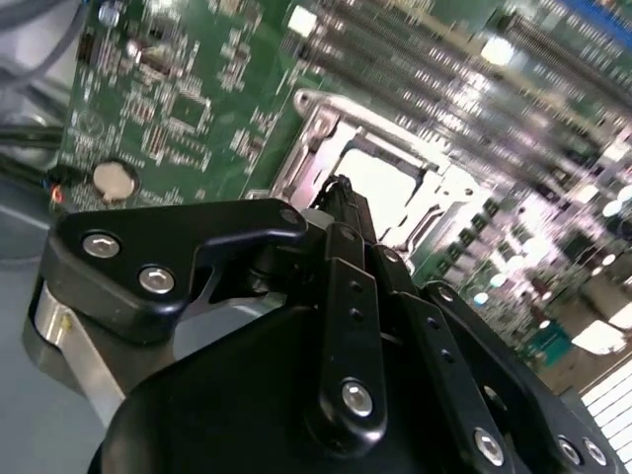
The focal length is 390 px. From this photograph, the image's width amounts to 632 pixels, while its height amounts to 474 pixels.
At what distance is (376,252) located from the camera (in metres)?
0.127

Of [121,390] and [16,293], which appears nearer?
[121,390]

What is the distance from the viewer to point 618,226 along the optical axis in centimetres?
20.1

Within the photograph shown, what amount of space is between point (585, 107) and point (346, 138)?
0.111 meters

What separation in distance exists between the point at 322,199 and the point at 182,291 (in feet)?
0.322

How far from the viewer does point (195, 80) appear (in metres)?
0.176

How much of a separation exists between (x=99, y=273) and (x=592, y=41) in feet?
0.666

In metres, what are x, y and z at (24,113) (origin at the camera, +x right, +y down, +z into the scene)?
(-0.151, -0.063, 0.200)

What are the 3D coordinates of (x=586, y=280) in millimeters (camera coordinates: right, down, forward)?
(158, 27, 226)

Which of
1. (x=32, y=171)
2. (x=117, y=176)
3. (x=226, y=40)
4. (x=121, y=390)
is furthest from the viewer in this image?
(x=32, y=171)

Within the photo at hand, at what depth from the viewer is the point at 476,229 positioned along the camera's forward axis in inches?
8.18

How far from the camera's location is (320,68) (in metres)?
0.170

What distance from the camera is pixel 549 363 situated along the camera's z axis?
24.3 centimetres

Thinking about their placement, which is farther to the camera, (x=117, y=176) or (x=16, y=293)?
(x=117, y=176)

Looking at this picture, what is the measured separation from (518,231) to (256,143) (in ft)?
0.481

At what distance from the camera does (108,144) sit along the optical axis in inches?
7.54

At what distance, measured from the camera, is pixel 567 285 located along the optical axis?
0.747 feet

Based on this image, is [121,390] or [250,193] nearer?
[121,390]

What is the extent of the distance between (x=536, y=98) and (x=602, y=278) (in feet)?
0.376

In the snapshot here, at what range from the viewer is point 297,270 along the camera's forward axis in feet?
0.376

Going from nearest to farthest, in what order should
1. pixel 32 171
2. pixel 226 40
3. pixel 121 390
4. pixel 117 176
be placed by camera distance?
pixel 121 390 → pixel 226 40 → pixel 117 176 → pixel 32 171

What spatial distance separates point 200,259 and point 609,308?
221 millimetres

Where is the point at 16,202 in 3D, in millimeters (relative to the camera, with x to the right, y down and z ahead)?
(-161, -17, 209)
